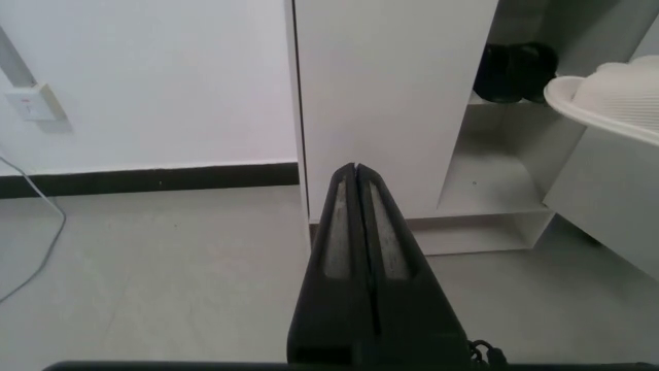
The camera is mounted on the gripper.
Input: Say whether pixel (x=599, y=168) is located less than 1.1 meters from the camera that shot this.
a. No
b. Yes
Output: b
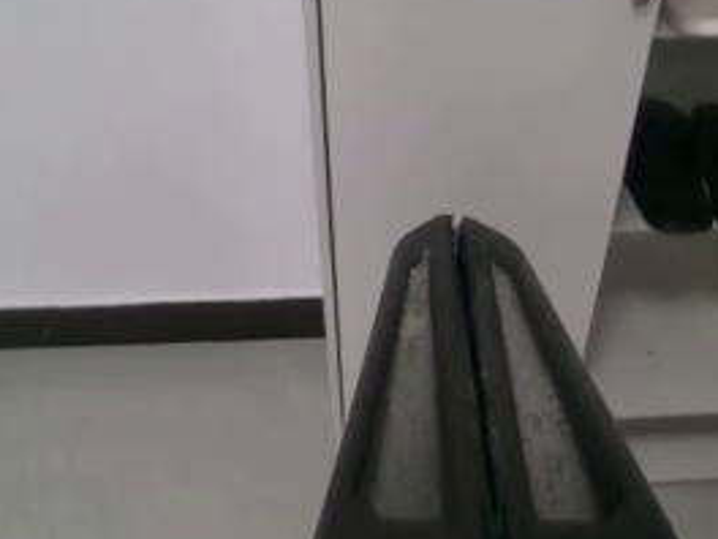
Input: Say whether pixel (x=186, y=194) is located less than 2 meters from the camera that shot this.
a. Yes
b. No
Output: a
